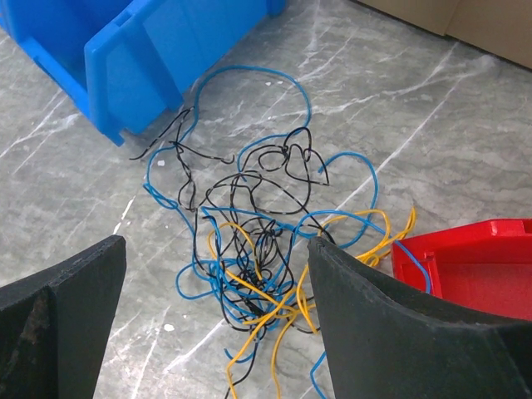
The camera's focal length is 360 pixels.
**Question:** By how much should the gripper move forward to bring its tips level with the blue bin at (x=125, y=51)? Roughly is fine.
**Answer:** 16 centimetres.

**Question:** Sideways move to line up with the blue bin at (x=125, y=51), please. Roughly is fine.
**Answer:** 7 centimetres to the left.

